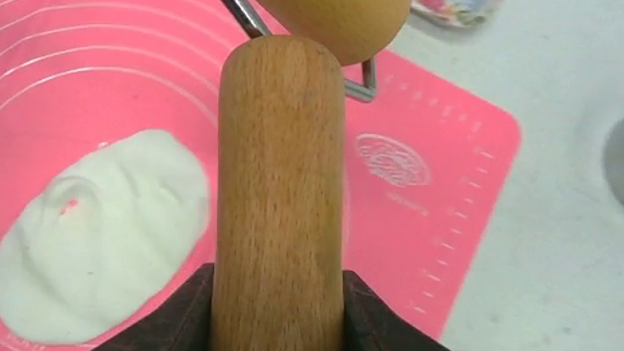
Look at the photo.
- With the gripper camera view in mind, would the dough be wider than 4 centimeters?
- yes
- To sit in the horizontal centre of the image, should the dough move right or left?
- right
